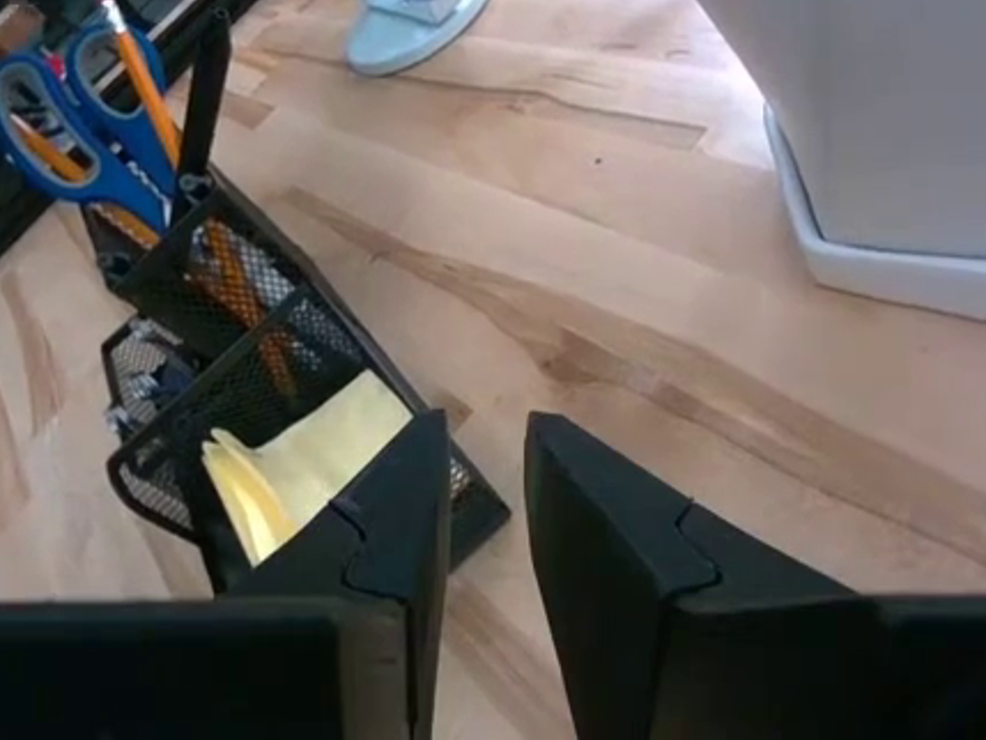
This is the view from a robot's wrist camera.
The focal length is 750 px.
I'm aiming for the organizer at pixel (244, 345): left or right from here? left
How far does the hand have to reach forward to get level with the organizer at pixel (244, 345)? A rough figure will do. 159 mm
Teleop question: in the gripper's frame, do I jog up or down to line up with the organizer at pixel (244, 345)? down
